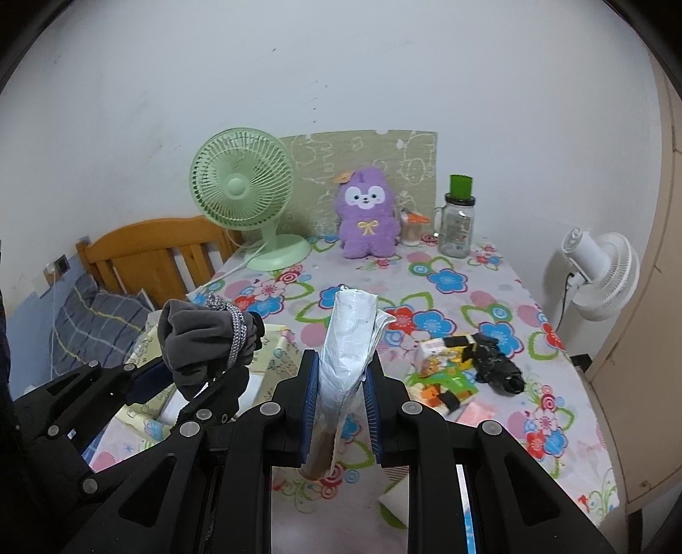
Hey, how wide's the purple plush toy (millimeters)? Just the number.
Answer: 123
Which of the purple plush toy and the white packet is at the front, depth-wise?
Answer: white packet
